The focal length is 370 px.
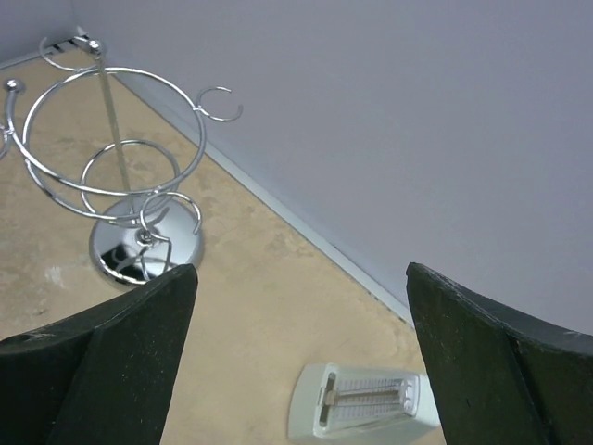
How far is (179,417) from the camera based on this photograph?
1.370ft

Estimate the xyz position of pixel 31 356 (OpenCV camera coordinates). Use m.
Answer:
(-0.048, 0.023, 0.064)

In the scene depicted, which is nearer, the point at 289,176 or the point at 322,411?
the point at 322,411

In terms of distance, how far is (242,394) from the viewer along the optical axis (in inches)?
17.68

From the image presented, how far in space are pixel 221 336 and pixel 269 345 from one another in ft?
0.209

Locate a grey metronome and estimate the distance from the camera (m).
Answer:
[367, 403], 0.343 m

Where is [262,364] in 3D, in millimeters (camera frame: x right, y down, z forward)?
(-54, 178, 474)

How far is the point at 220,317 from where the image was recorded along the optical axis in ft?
1.601

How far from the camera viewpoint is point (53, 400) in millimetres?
68

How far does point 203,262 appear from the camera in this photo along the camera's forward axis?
0.519m

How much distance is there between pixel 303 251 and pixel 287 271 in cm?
4.4

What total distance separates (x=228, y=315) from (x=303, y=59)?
1.123ft

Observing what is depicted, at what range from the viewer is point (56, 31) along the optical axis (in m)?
0.664

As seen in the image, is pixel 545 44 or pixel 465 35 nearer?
pixel 545 44

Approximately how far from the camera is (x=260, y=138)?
0.571m

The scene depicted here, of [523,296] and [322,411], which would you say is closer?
[322,411]

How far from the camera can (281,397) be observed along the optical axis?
1.511ft

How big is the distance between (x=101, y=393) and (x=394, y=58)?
38.8cm
